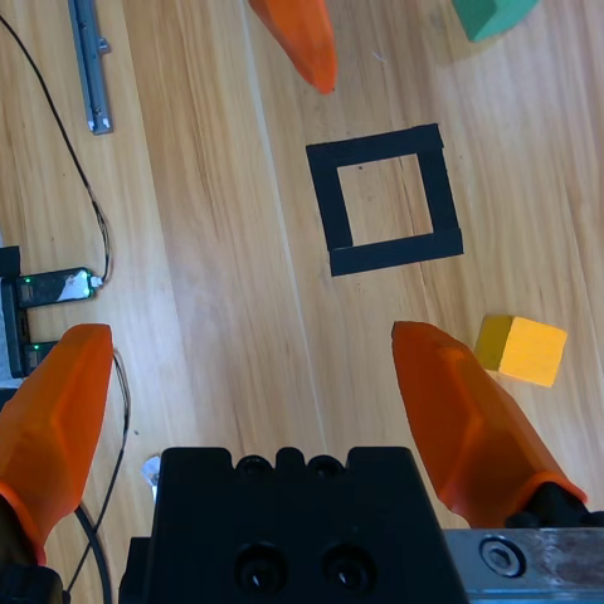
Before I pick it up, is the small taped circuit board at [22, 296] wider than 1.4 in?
no
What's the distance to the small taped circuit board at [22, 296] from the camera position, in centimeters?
36.0
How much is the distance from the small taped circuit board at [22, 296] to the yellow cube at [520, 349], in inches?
13.9
